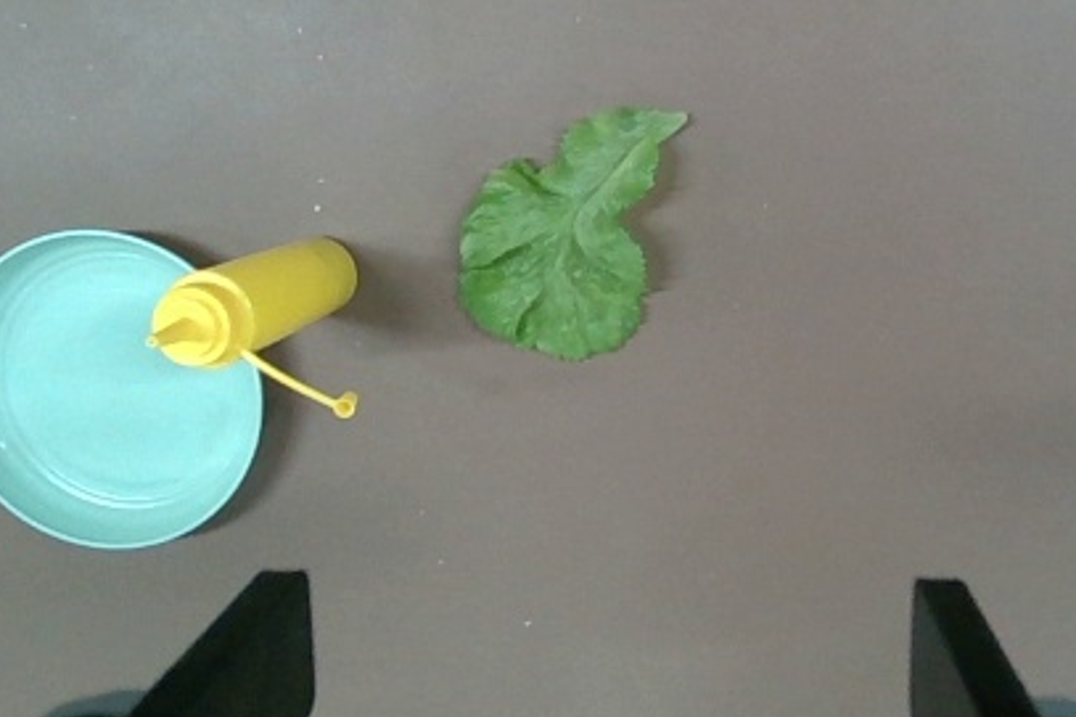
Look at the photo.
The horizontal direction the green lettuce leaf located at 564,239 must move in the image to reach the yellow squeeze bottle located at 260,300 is left.
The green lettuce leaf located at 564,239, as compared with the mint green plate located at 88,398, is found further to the right in the image.
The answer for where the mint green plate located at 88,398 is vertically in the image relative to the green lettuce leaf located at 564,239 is down.
